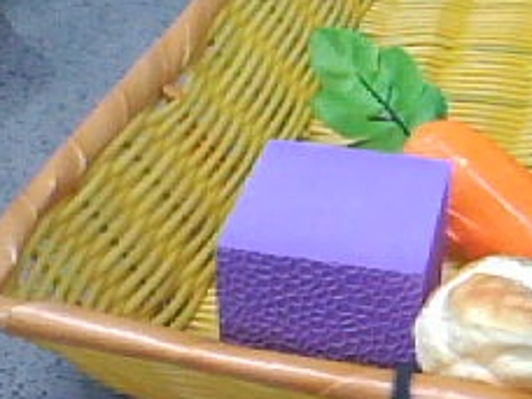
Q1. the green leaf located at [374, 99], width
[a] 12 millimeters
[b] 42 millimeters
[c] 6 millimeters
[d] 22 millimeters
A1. [b]

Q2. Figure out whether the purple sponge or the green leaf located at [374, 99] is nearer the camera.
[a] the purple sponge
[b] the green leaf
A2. [a]

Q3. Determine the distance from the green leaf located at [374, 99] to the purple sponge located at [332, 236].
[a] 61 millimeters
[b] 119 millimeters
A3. [b]

